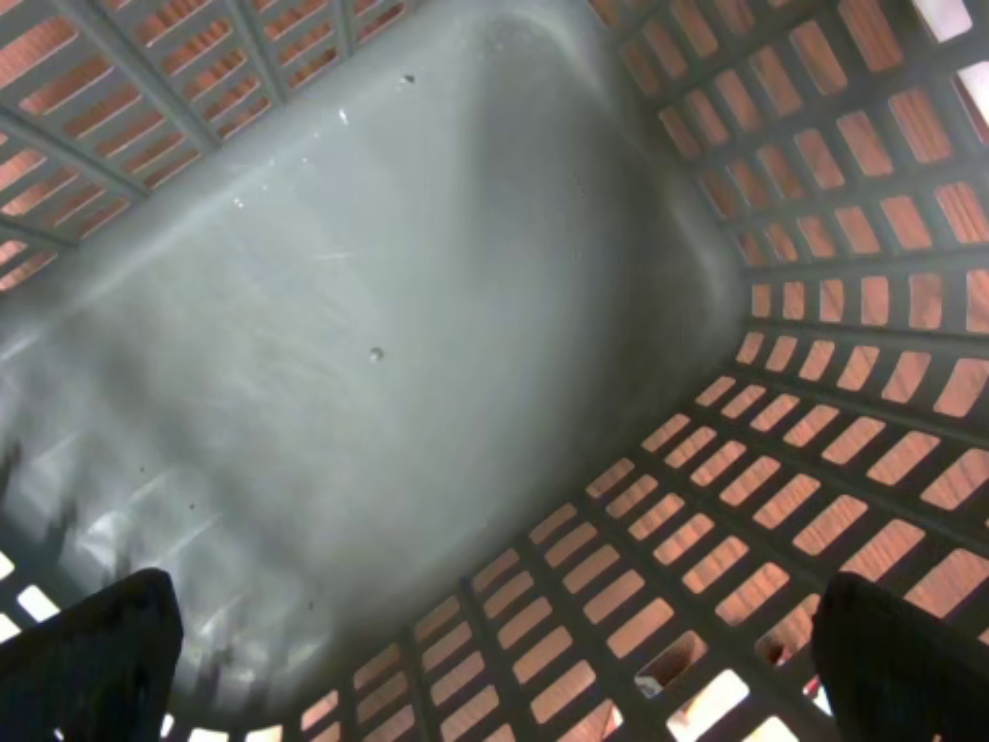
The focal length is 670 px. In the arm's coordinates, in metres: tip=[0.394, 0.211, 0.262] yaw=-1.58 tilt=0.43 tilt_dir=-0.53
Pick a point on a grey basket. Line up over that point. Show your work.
Grey basket: at (882, 167)
Spot straight below the gripper: (377, 394)
Gap right in the image ~ 0.180 m
Gap up in the image ~ 0.099 m
Image right, in the arm's axes = (cos(yaw), sin(yaw)) = (cos(-1.58), sin(-1.58)) = (-0.009, -1.000)
Image up, in the arm's axes = (-sin(yaw), cos(yaw)) = (1.000, -0.009)
Move = gap right * image right + gap up * image up = 0.180 * (-0.009, -1.000) + 0.099 * (1.000, -0.009) = (0.097, -0.181) m
Goal = tip + move = (0.394, 0.211) + (0.097, -0.181) = (0.491, 0.030) m
Distance to move = sqrt(0.097**2 + (-0.181)**2) = 0.205 m
Lined up before moving (within 0.02 m)? 0.205 >= 0.02, so no
